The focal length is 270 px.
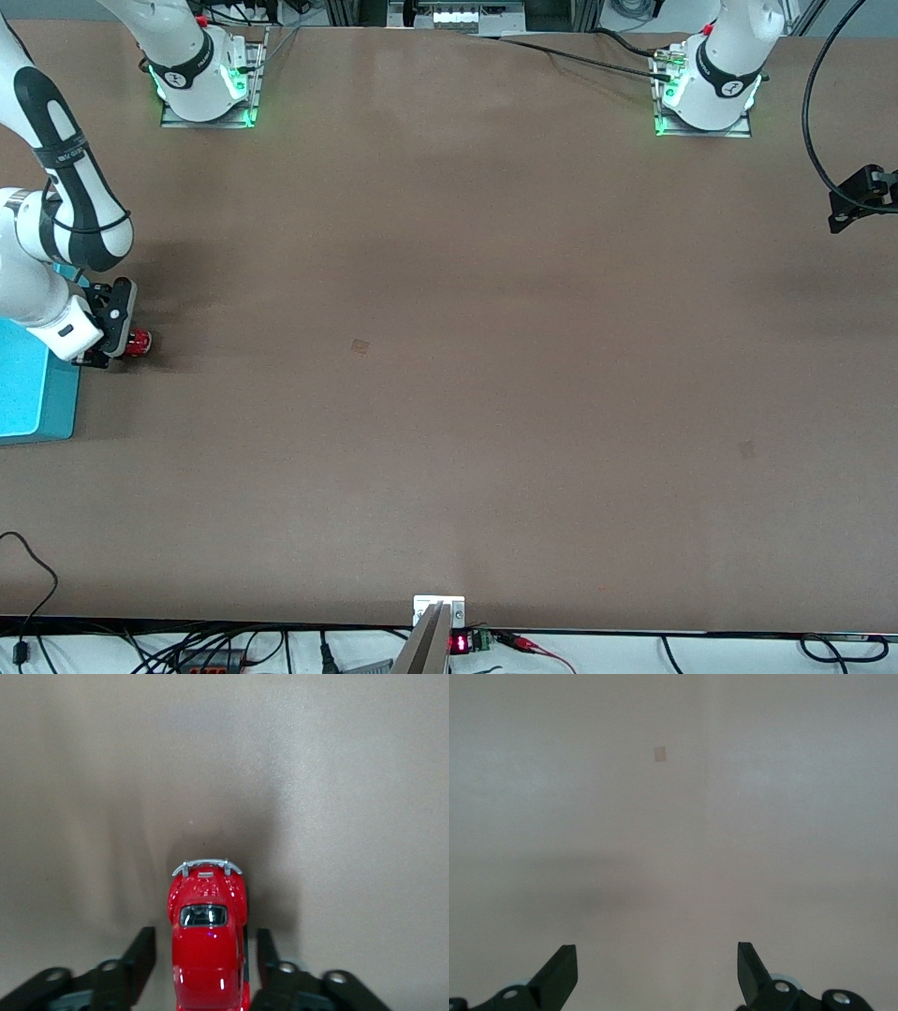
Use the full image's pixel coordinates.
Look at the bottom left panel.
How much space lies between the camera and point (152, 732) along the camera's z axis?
0.154m

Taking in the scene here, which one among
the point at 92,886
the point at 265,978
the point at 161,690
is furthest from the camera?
the point at 92,886

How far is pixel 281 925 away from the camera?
16.9 cm

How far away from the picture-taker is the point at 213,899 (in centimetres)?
13.8

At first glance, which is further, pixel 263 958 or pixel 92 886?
pixel 92 886

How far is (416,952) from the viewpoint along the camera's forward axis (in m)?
0.167

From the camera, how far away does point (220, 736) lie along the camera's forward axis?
0.500ft

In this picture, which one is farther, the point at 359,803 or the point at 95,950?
the point at 95,950

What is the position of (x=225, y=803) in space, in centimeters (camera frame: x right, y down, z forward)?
(0.0, -2.3, 15.9)

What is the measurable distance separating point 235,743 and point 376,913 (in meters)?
0.132

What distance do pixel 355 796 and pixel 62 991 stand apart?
0.167m

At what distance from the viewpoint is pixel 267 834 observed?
0.160 meters

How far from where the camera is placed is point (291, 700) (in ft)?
0.484

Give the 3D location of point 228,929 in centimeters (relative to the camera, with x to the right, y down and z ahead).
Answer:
(0.1, 4.2, 13.4)

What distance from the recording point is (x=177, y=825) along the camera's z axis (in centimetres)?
16.2

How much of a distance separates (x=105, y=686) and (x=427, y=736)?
0.180m

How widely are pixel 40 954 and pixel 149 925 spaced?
0.080m
